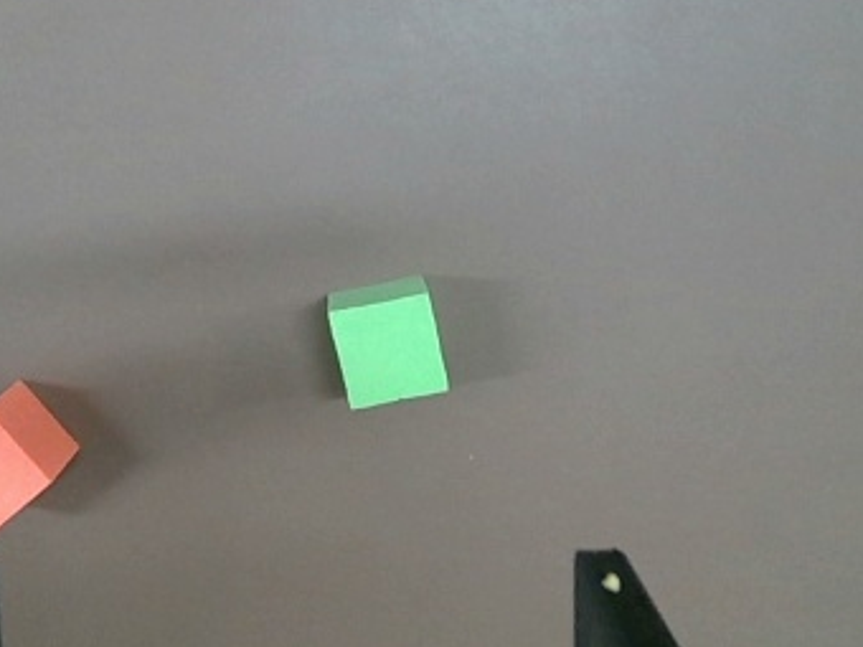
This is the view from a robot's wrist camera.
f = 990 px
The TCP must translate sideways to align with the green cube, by 1.3 in right.
